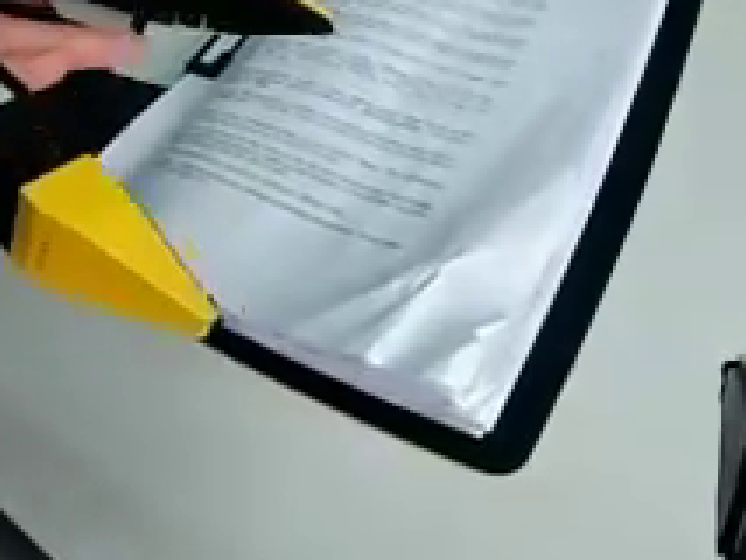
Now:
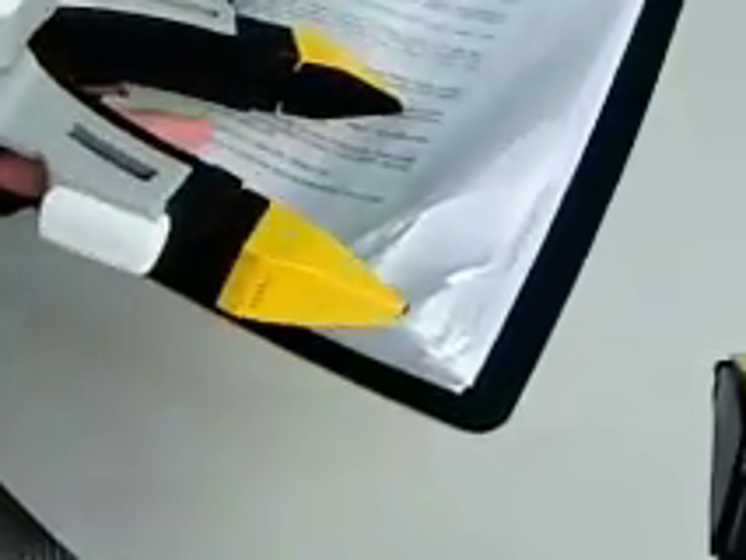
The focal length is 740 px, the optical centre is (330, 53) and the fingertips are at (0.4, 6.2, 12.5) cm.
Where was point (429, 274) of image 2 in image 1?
[454, 327]
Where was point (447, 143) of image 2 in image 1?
[462, 189]
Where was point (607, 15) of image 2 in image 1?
[614, 67]
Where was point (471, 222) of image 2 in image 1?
[492, 275]
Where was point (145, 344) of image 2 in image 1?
[162, 385]
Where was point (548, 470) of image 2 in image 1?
[570, 512]
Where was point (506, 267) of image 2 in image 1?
[525, 316]
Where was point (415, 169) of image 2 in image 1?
[431, 216]
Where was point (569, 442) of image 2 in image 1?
[588, 482]
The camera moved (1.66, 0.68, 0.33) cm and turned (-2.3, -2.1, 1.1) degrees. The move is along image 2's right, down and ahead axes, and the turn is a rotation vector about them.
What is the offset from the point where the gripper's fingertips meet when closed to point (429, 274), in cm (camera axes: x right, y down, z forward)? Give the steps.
Same point in image 1: (454, 327)
Lens distortion: noticeable, but triangulation still works here
Without the rotation = (454, 327) rotated by (2.3, 2.1, -1.1) degrees = (485, 293)
Parallax in x = 485 − 429 = 56 px
Pixels from centre = 485 − 330 = 155 px
Depth = (focal length × move right − pixels from centre × move ahead) / parallax = (740 × 1.66 − 155 × 0.33) / 56 = (1228.4 − 51.15) / 56 = 1177.25 / 56 = 21.0 cm
Right of the camera ≈ 2.9 cm
Down from the camera ≈ 6.6 cm
From the fingertips = (right, down, depth) − fingertips = (2.9, 6.6, 21.0) − (0.4, 6.2, 12.5) = (2.5, 0.4, 8.5) cm
Would closing now pinch that exact spot? no
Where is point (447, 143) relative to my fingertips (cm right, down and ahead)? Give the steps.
Same point in image 1: (462, 189)
Lens distortion: small
Without the rotation = (462, 189) rotated by (2.3, 2.1, -1.1) degrees = (492, 157)
Parallax in x = 492 − 447 = 45 px
Pixels from centre = 492 − 330 = 162 px
Depth = (focal length × move right − pixels from centre × move ahead) / parallax = (740 × 1.66 − 162 × 0.33) / 45 = (1228.4 − 53.46) / 45 = 1174.94 / 45 = 26.1 cm
Right of the camera = (x − centre x) × depth / focal length = (447 − 330) × 26.1 / 740 = 4.1 cm
Down from the camera = (y − centre y) × depth / focal length = (143 − 53) × 26.1 / 740 = 3.2 cm
From the fingertips = (right, down, depth) − fingertips = (4.1, 3.2, 26.1) − (0.4, 6.2, 12.5) = (3.7, -3.0, 13.6) cm
Would closing now pinch that exact spot? no
